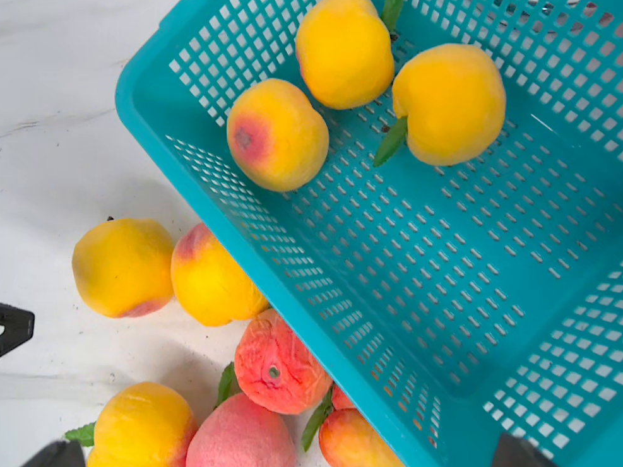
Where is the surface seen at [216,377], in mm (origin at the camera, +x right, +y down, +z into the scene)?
(-79, 110, 345)

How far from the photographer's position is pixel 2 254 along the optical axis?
40.5 cm

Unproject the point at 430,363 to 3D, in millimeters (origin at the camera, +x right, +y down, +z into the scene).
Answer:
(85, 88, 317)

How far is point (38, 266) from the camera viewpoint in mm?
396

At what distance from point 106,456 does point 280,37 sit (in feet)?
1.05

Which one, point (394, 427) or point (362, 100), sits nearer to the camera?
point (394, 427)

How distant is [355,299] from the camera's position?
33.3cm

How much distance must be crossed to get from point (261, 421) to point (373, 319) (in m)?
0.11

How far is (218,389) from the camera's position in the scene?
342 mm

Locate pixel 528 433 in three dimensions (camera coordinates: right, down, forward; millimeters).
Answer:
(118, 102, 243)

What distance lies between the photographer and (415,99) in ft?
0.96

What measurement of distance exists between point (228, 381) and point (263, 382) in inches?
2.68

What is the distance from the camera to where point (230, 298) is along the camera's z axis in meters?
0.29

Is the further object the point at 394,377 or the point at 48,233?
the point at 48,233

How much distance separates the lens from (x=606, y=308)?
270 millimetres

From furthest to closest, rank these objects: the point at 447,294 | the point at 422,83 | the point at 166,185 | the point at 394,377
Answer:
the point at 166,185, the point at 447,294, the point at 422,83, the point at 394,377

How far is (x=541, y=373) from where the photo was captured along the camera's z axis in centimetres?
27.3

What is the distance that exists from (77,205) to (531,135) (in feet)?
1.33

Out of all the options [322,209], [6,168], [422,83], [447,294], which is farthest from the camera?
[6,168]

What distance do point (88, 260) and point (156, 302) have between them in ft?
0.19

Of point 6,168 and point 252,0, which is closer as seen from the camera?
point 252,0

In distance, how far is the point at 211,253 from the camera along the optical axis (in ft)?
0.95

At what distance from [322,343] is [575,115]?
0.24 meters
